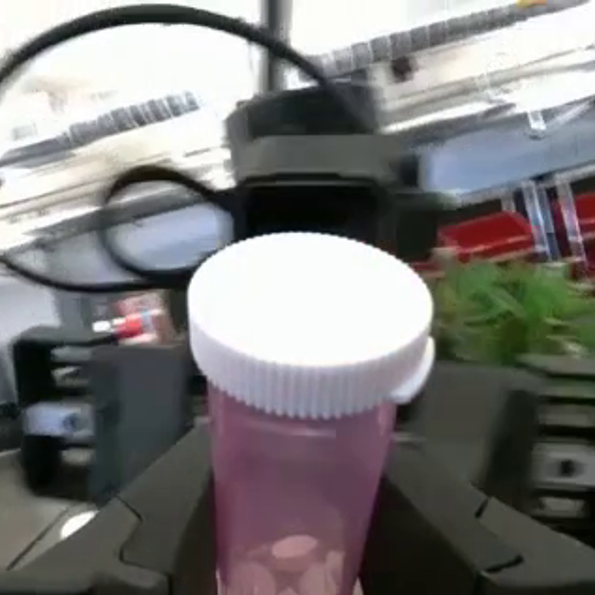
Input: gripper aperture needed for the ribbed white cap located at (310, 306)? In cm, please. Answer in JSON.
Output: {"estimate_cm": 2.5}
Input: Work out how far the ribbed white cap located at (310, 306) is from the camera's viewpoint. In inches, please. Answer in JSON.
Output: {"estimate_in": 2.7}
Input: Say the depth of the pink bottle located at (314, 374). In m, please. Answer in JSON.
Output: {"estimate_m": 0.061}
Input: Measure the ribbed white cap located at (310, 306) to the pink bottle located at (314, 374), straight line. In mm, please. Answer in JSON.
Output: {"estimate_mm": 9}
